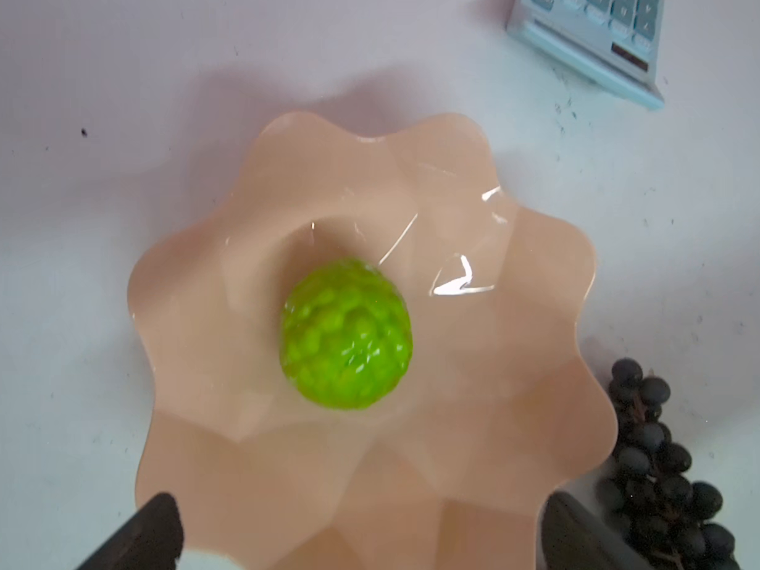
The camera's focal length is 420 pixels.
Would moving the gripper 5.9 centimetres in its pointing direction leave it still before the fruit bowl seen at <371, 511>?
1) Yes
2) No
1
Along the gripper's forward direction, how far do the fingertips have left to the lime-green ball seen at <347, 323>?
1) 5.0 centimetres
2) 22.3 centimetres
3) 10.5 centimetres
3
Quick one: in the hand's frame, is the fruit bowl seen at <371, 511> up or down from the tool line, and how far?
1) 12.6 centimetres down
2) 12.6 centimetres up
1
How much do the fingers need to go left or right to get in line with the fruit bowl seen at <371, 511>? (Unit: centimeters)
0.9 centimetres right
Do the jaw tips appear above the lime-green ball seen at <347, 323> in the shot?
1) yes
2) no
2
